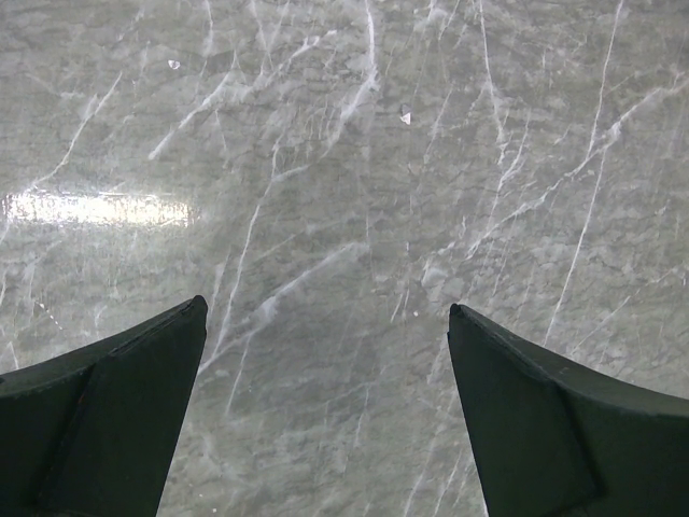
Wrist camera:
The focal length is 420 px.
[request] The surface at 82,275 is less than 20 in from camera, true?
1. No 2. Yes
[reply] 2
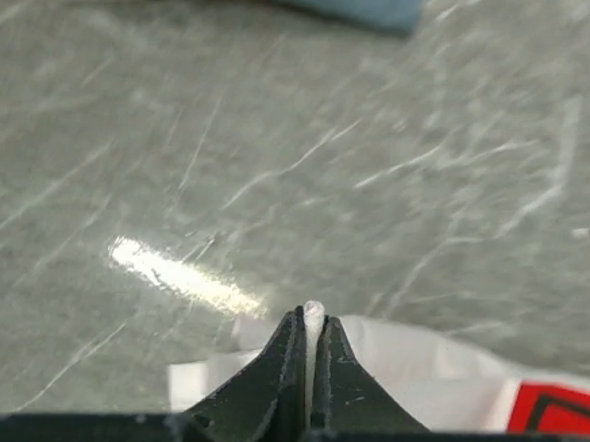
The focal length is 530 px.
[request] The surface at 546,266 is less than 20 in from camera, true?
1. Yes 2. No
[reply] 1
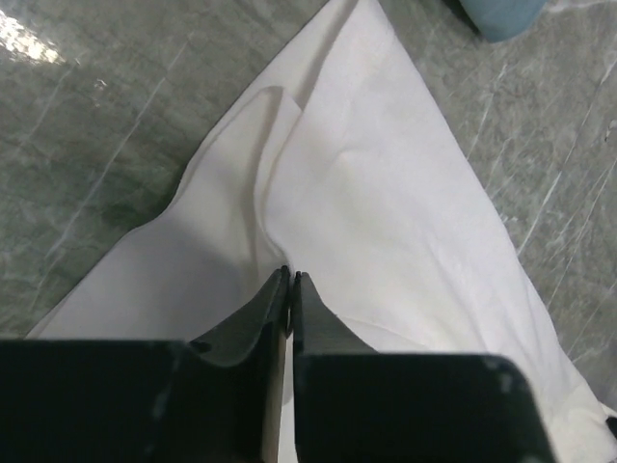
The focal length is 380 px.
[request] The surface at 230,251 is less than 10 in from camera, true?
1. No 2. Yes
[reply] 2
